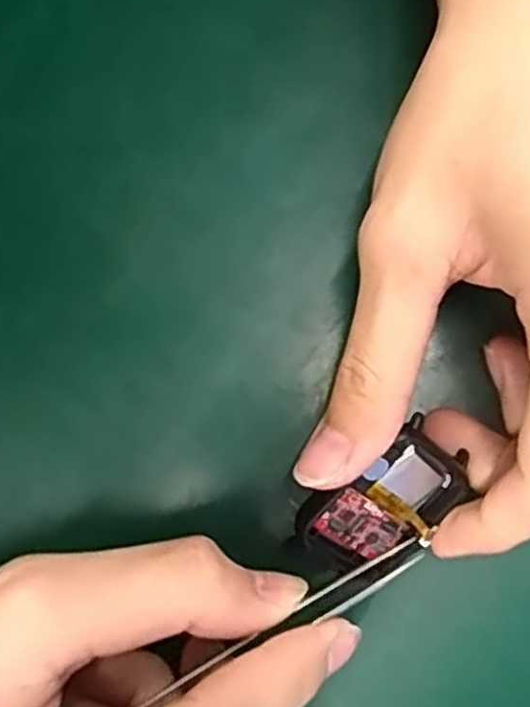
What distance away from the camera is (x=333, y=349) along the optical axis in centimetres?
23.2

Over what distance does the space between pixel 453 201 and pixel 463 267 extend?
0.018 meters

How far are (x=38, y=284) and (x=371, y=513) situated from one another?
4.81 inches

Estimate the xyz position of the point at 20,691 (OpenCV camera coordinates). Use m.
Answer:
(-0.051, 0.070, 0.169)

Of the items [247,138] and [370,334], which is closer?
[370,334]

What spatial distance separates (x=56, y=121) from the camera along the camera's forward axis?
0.806 feet

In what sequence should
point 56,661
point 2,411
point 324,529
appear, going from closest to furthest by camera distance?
point 56,661 < point 324,529 < point 2,411

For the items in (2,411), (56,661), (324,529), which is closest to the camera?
(56,661)

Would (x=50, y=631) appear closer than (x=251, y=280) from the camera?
Yes

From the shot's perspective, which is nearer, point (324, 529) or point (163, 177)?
point (324, 529)

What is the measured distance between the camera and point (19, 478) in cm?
22.9

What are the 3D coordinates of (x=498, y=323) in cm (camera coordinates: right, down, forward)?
(7.1, -0.9, 22.6)

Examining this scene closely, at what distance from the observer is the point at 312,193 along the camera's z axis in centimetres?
23.6

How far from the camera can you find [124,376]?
0.767 ft

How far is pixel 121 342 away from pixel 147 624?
0.284 ft

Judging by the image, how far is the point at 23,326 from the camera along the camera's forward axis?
238 mm

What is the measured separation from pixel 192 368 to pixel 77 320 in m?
0.038

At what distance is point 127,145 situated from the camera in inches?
9.51

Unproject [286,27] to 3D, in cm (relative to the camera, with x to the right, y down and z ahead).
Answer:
(0.7, -10.9, 24.6)

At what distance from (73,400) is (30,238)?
0.176ft

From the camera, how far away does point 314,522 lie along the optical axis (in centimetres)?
20.7

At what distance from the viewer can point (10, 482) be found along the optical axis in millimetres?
229
